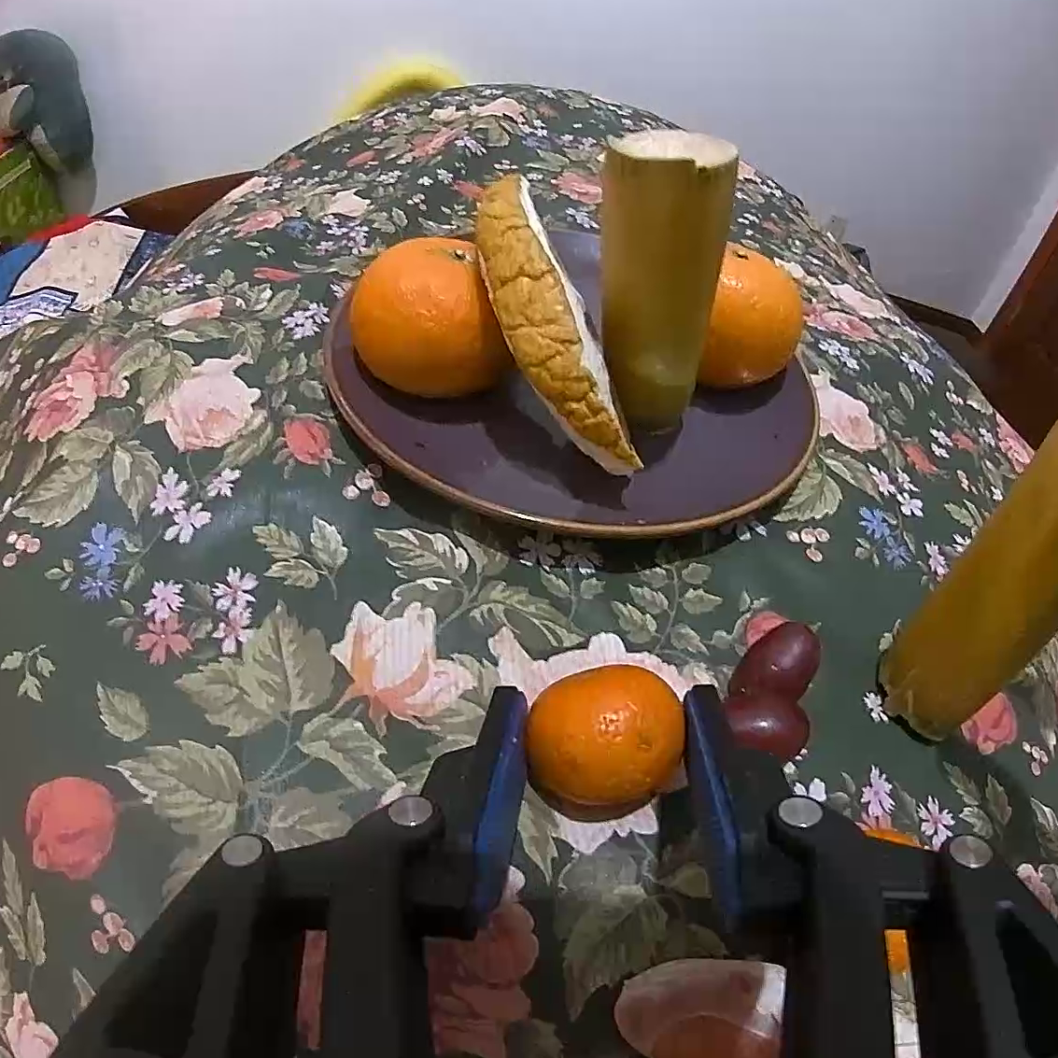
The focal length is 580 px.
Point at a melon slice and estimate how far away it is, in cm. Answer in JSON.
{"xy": [554, 330], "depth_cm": 14.4}
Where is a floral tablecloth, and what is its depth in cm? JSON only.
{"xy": [141, 554], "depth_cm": 12.5}
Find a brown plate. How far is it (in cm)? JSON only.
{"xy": [440, 479], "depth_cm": 15.5}
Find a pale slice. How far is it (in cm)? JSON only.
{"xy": [701, 1045], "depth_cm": 8.1}
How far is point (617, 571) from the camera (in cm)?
16.9
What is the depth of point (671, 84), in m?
1.058
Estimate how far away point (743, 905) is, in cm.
6.4
